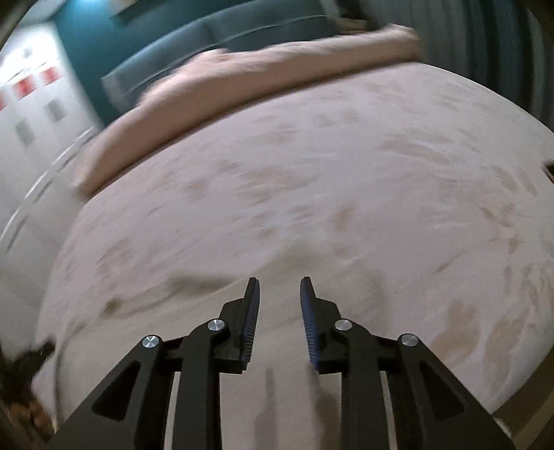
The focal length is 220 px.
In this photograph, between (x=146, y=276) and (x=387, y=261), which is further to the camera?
(x=146, y=276)

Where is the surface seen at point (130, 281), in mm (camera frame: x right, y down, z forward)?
(-232, 89, 283)

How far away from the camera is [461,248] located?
159mm

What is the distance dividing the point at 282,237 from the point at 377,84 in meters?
0.596

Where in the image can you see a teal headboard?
(225, 29)

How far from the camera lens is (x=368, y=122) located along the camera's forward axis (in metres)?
0.366

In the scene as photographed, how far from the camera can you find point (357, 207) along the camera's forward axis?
0.239 meters

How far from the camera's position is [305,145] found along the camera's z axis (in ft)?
1.203

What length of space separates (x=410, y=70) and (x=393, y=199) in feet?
2.492

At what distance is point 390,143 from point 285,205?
0.204 m

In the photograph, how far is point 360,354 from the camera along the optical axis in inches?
2.38

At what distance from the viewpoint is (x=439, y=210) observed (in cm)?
19.5

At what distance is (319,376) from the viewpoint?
0.461ft

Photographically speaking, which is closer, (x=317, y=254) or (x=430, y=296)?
(x=430, y=296)

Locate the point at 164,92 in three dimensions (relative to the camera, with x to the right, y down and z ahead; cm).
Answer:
(-42.1, -49.3, 63.3)

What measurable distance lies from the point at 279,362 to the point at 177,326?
120 millimetres

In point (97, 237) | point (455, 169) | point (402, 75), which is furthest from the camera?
point (402, 75)

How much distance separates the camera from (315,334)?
0.078m
